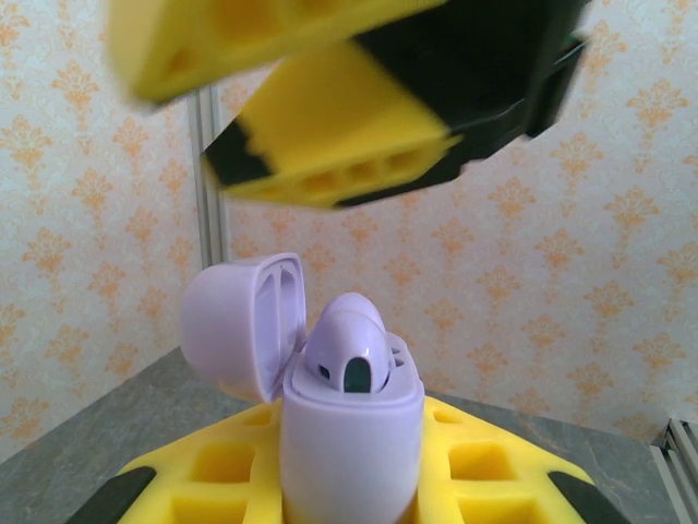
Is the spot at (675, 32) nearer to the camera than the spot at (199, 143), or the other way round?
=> the spot at (675, 32)
